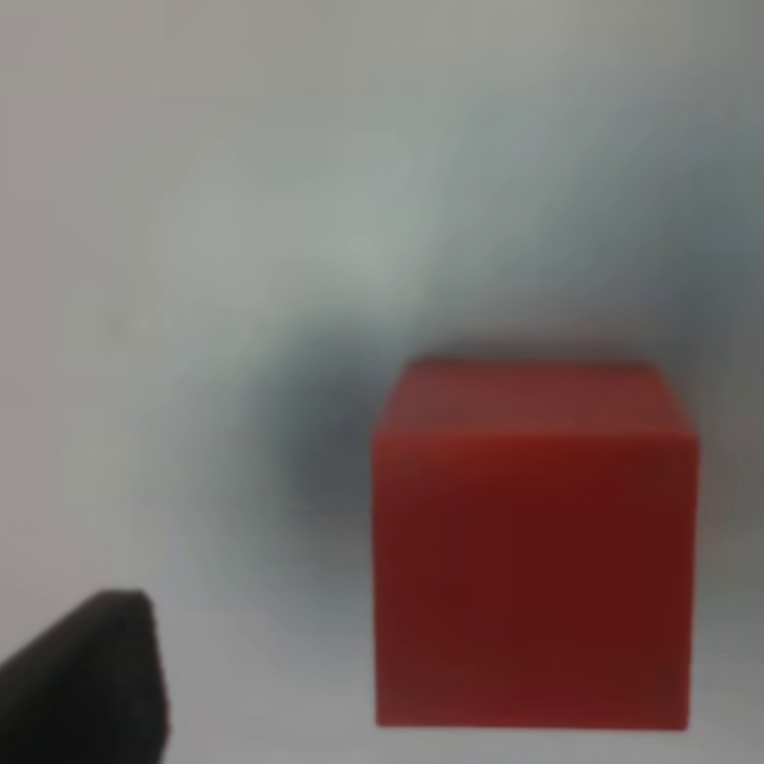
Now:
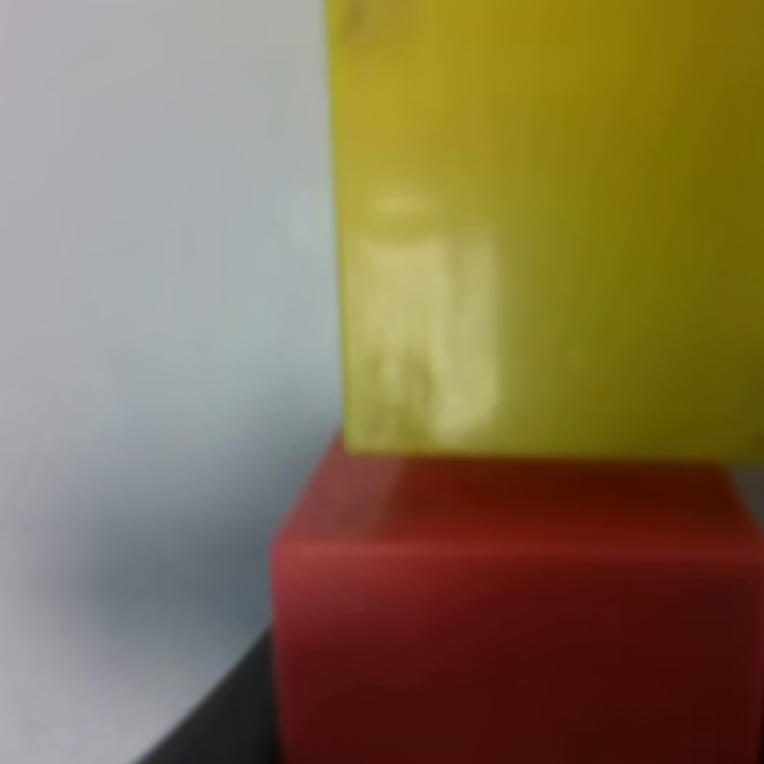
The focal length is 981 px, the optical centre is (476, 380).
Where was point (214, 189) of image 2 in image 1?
out of view
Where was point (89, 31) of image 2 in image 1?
out of view
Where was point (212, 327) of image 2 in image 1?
out of view
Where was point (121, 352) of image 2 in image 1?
out of view
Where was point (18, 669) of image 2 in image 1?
out of view
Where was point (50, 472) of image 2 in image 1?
out of view
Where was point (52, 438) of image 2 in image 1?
out of view
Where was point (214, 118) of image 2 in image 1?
out of view
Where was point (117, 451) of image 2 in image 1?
out of view
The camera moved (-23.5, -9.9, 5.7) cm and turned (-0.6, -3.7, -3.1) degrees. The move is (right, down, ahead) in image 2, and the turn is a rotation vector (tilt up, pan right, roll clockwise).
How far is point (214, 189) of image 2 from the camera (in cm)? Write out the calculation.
Match in image 1: out of view, so can't triangulate
Depth by eye ≈ 12.2 cm
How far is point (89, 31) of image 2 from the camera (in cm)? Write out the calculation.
Match in image 1: out of view, so can't triangulate
Depth by eye ≈ 12.0 cm
